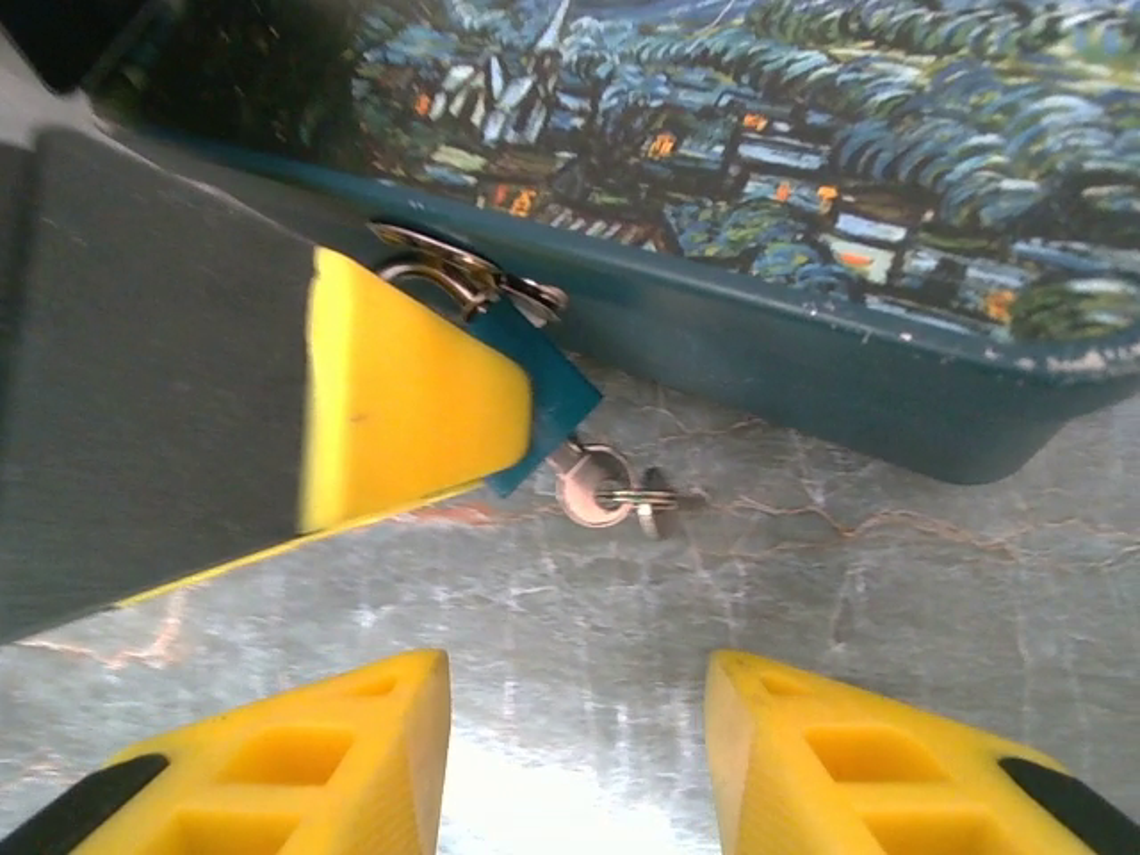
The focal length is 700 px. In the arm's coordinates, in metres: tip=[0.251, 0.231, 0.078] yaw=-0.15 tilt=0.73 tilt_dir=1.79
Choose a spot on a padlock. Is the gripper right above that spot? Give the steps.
Padlock: pixel (560, 403)
Going straight down, the gripper lands at: (668, 640)
Offset right in the picture ≈ -0.006 m
Offset up in the picture ≈ 0.042 m
Picture right, in the arm's axes = (cos(yaw), sin(yaw)) = (cos(-0.15), sin(-0.15)) = (0.989, -0.149)
Picture up, in the arm's axes = (-sin(yaw), cos(yaw)) = (0.149, 0.989)
Move = offset right × picture right + offset up × picture up = -0.006 × (0.989, -0.149) + 0.042 × (0.149, 0.989) = (0.000, 0.042) m
New position = tip + move = (0.251, 0.231) + (0.000, 0.042) = (0.251, 0.273) m
Distance to move = √(0.000² + 0.042²) = 0.042 m
Lined up (within 0.02 m)? 0.042 ≥ 0.02, so no
